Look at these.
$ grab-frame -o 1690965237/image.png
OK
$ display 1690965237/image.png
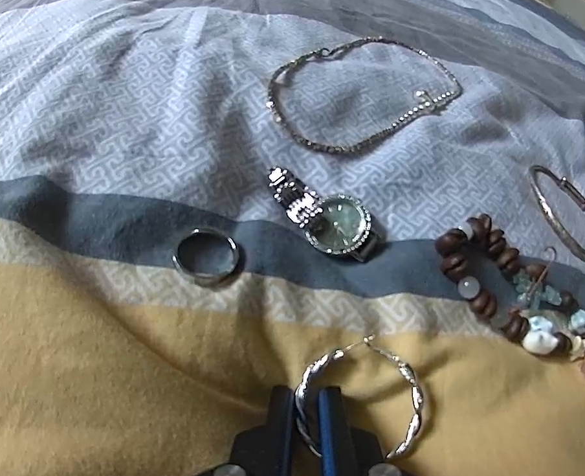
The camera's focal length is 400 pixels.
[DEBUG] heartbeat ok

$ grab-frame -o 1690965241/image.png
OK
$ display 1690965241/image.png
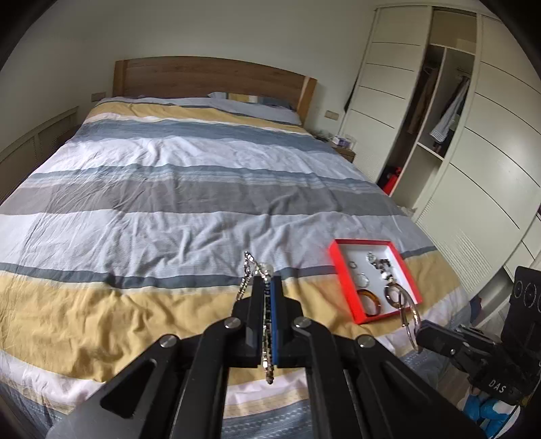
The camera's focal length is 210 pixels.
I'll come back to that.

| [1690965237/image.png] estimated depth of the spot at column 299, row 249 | 13.1cm |
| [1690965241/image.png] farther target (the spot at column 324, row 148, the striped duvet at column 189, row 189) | The spot at column 324, row 148 |
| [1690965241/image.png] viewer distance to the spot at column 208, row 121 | 117.9cm |
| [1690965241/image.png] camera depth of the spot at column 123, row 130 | 84.8cm |
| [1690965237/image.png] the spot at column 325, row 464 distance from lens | 7.7cm |
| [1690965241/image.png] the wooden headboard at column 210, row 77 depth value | 138.4cm |
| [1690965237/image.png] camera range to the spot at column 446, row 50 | 28.0cm |
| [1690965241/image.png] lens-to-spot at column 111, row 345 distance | 20.2cm |
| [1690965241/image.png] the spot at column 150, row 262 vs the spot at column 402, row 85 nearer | The spot at column 150, row 262 |
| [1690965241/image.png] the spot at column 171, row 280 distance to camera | 33.2cm |
